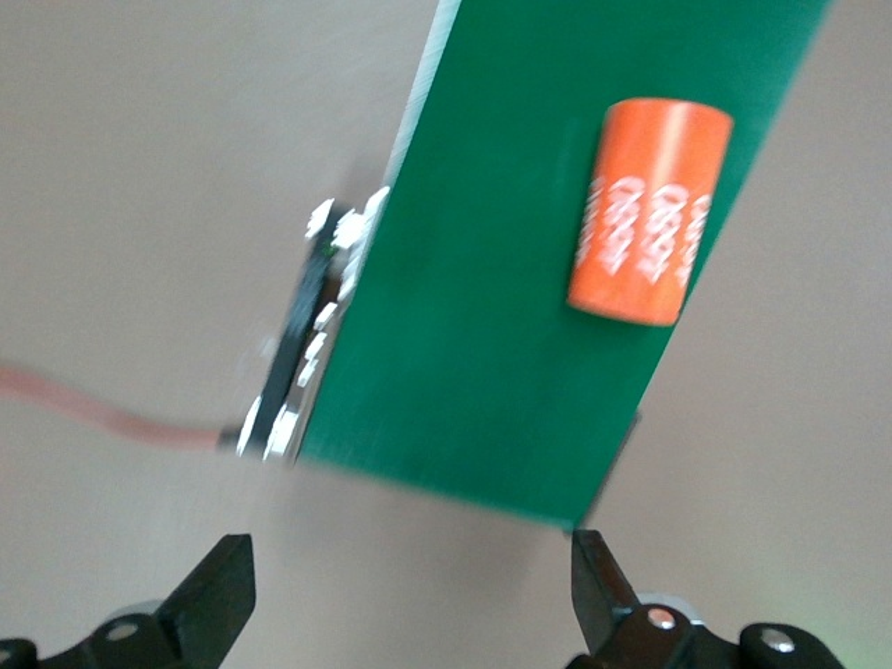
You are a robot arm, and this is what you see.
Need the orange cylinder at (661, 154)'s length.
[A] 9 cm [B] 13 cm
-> [A]
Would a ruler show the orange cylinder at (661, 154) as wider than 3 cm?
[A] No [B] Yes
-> [B]
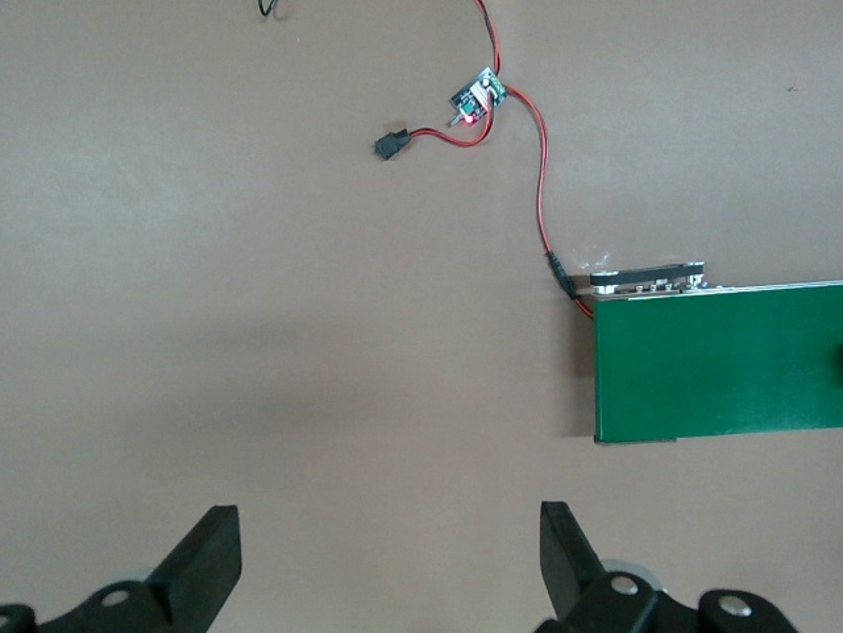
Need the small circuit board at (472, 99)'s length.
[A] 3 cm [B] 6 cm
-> [B]
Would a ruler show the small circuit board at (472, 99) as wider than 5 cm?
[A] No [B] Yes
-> [A]
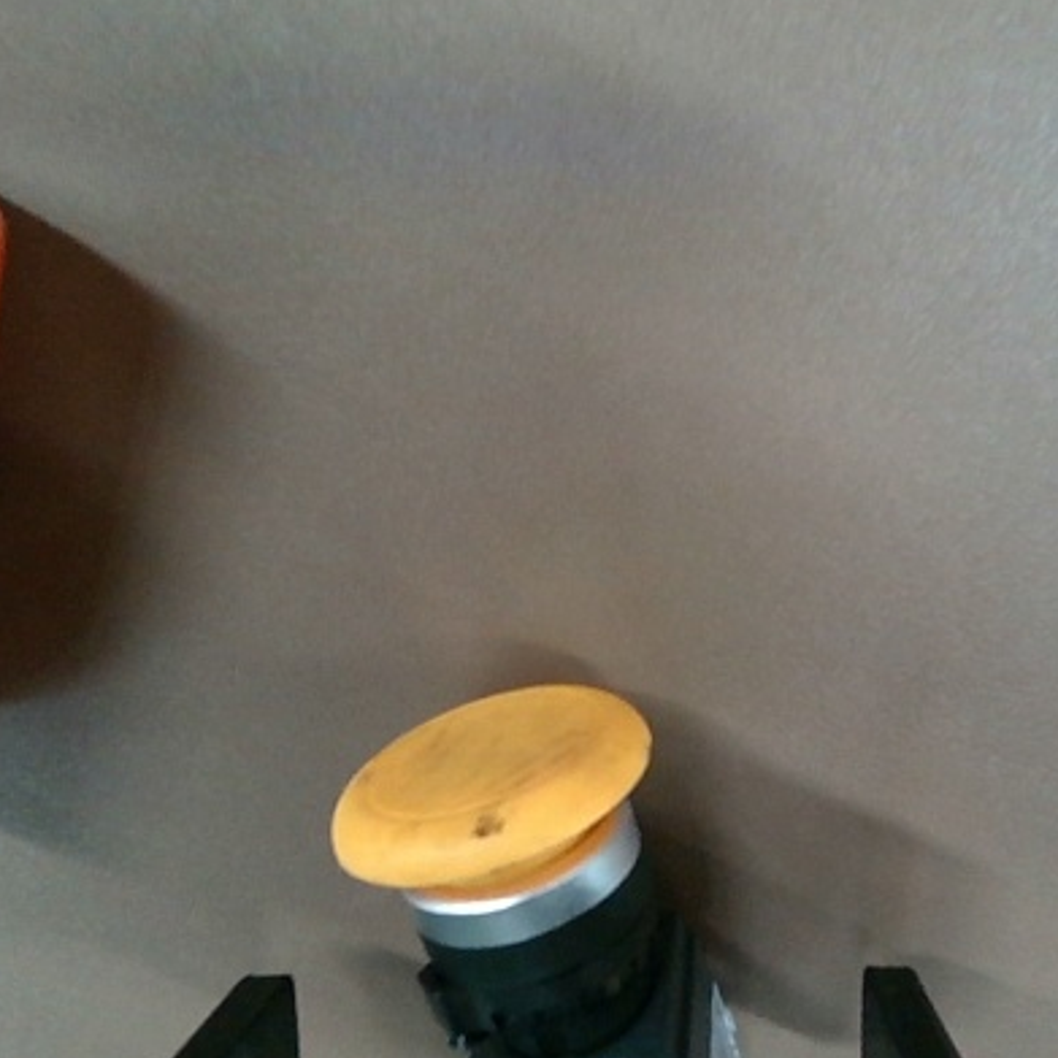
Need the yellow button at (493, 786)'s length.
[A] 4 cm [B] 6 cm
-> [A]
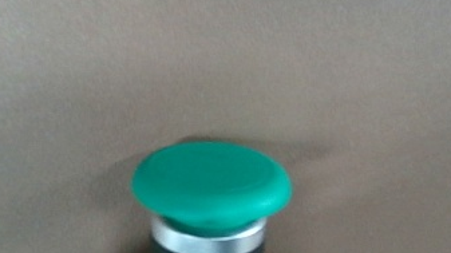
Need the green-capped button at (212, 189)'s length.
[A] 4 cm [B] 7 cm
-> [A]
